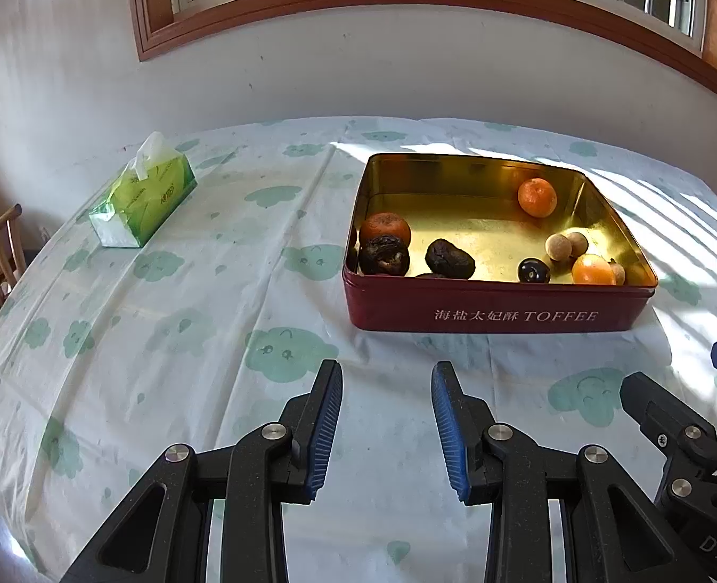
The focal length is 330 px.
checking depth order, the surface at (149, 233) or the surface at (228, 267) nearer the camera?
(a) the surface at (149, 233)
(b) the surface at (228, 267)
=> (b) the surface at (228, 267)
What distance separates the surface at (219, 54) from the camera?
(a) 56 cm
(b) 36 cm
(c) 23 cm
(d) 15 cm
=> (a) 56 cm
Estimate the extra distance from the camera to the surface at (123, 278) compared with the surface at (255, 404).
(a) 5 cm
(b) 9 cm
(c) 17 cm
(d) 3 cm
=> (b) 9 cm
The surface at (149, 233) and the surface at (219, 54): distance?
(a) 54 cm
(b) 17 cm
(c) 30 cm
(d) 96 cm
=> (a) 54 cm
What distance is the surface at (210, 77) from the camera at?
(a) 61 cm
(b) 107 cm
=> (a) 61 cm
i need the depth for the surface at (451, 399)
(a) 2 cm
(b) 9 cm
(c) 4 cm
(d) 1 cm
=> (b) 9 cm
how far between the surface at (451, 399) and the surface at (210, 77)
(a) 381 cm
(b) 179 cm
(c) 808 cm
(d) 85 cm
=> (d) 85 cm
